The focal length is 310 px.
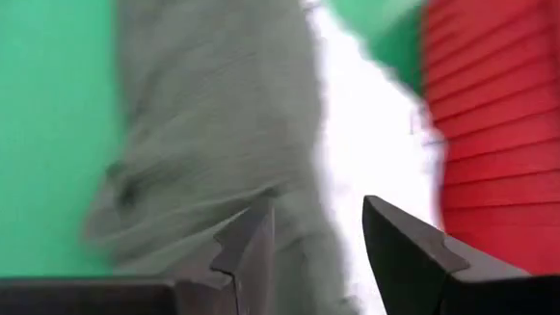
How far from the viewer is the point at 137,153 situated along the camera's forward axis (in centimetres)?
26.4

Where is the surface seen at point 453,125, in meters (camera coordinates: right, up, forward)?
(0.238, 0.044, 0.420)

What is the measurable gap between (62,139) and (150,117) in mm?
71

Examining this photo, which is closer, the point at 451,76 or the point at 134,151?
the point at 134,151

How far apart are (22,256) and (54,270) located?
0.076ft

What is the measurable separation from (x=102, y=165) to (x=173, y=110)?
0.248 ft

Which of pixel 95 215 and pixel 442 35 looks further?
pixel 442 35

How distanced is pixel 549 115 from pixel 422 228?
0.338 metres

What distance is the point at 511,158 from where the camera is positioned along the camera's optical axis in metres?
0.336

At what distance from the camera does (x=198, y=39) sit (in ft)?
0.927

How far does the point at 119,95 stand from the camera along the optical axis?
284 mm

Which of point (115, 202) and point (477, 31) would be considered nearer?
point (115, 202)

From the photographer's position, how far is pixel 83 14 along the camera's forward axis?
28.3 centimetres

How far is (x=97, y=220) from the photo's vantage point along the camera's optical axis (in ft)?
0.836

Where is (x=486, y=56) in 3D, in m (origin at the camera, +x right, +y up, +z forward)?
(0.264, 0.129, 0.390)

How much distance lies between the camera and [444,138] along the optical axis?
0.429 m

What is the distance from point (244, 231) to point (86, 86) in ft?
0.870

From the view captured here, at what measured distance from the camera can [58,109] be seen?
26.1 cm

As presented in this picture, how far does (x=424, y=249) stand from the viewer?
2.65 inches

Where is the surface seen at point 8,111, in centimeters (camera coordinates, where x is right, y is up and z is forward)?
(-21.0, 3.6, 24.6)

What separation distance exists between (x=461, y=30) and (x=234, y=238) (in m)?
0.495
